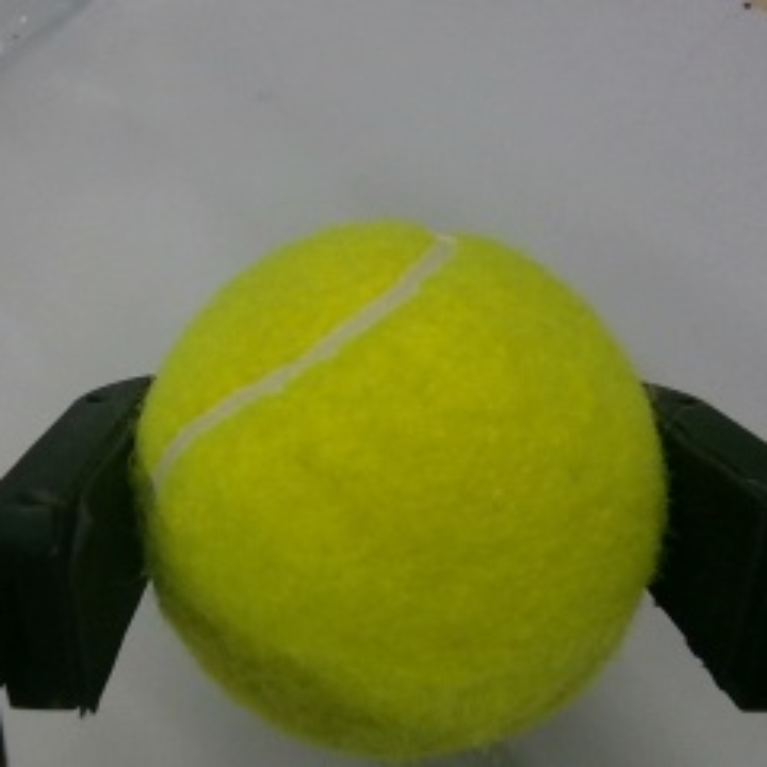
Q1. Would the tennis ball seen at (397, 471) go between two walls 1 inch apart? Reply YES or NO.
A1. NO

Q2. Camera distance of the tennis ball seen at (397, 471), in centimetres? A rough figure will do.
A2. Its depth is about 7 centimetres.

